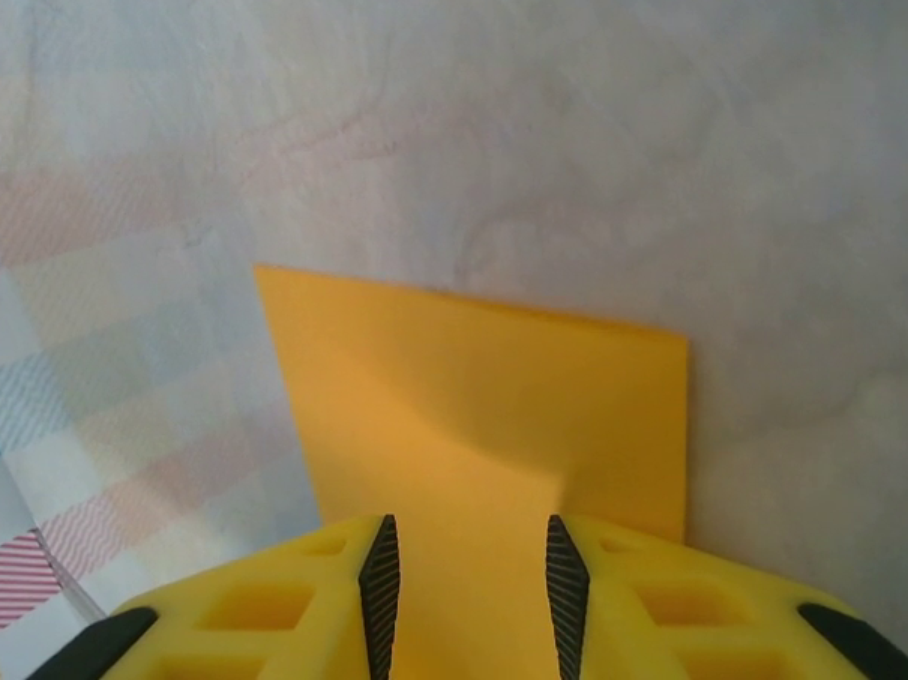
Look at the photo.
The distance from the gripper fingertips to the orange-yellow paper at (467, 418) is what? About 0.020 m.
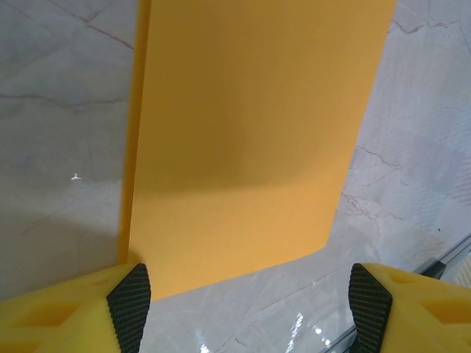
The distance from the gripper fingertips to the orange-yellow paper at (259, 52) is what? About 0.066 m.
